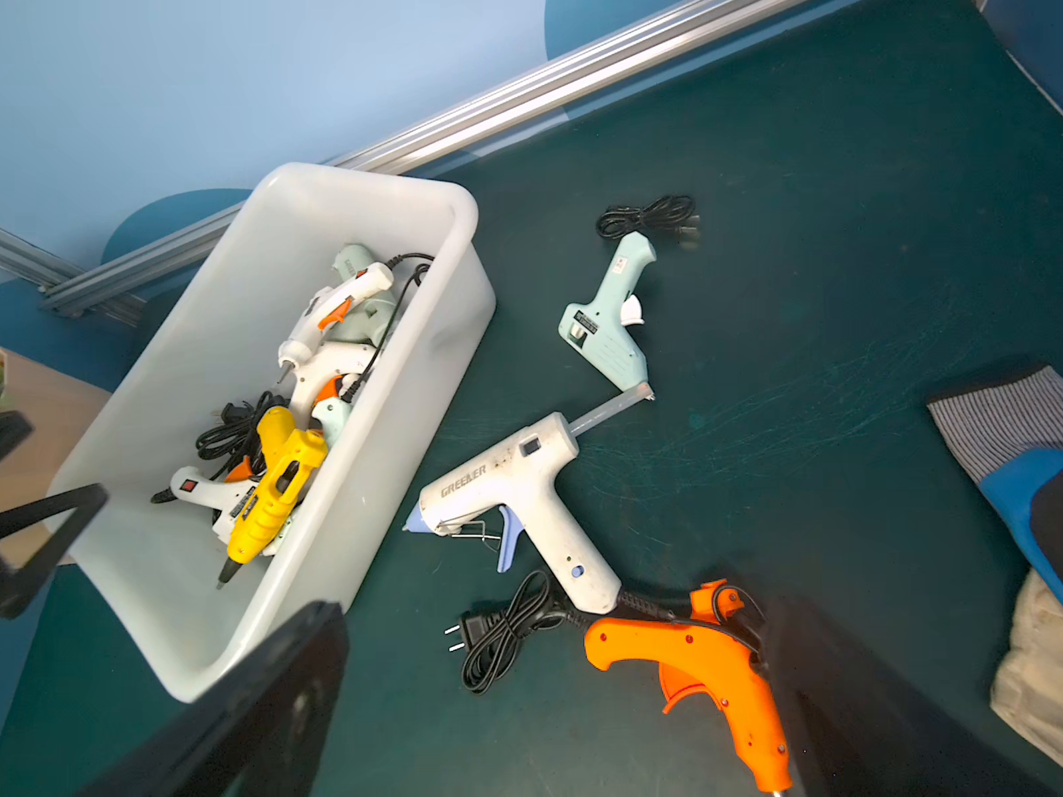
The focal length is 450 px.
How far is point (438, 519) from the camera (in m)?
0.374
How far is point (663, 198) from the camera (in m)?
0.450
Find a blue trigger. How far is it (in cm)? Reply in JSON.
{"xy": [513, 527], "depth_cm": 36.9}
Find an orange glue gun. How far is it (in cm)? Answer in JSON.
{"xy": [703, 657], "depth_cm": 29.1}
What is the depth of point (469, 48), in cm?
47.9
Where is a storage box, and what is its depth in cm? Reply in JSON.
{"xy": [149, 552], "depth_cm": 37.7}
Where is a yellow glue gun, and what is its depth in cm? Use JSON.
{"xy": [295, 449], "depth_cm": 38.6}
